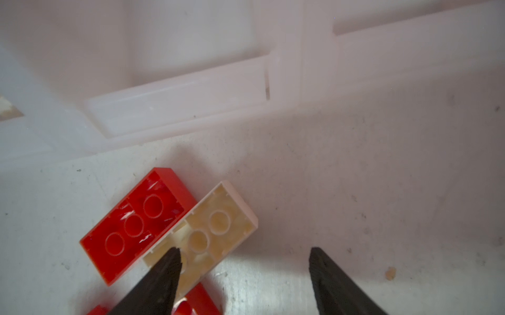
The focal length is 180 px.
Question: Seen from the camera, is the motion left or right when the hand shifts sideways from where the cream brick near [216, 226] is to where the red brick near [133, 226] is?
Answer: Left.

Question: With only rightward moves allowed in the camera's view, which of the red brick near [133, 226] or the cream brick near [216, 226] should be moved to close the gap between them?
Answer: The red brick.

